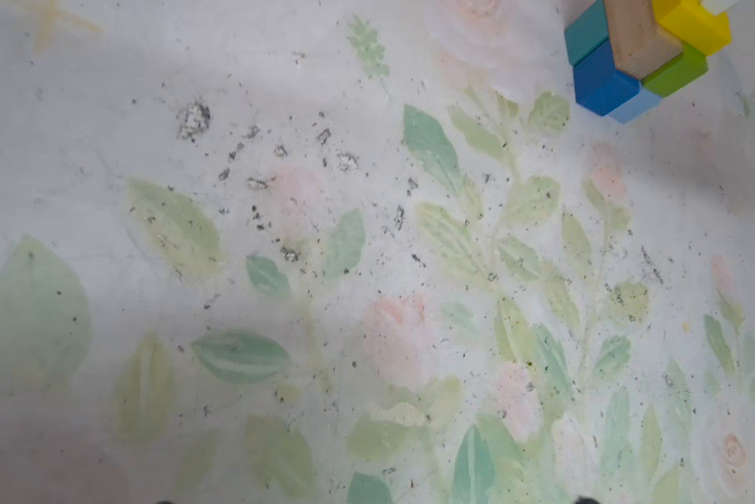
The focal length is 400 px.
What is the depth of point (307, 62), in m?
0.200
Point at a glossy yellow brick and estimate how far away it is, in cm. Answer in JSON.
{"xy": [698, 27], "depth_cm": 25.5}
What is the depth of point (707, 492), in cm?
28.1
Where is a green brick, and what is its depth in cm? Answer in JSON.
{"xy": [686, 67], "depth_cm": 27.2}
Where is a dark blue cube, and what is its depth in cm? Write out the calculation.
Pixel: (607, 87)
Edge pixels: (583, 58), (619, 106)
Apparent size = √((619 - 583)² + (106 - 58)²) = 60 px
Real size ≈ 4.2 cm
Distance from the camera = focal length · real size / apparent size = 400 · 4.2 / 60 = 28.0 cm
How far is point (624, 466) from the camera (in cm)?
24.8
